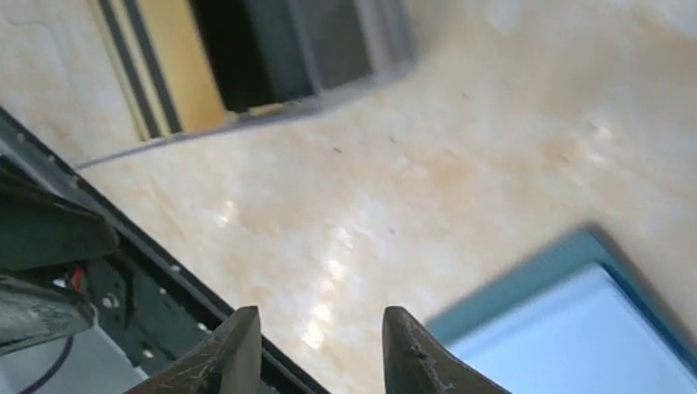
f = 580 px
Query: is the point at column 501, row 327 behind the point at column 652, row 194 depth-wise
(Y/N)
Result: Y
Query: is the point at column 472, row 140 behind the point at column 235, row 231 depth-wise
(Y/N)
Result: N
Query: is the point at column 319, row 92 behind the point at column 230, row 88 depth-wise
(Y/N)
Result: N
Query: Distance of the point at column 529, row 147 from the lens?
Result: Around 8.7 inches
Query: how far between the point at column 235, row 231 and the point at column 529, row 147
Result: Around 7.7 inches
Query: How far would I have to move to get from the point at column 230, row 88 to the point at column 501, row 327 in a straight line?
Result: Around 6.4 inches
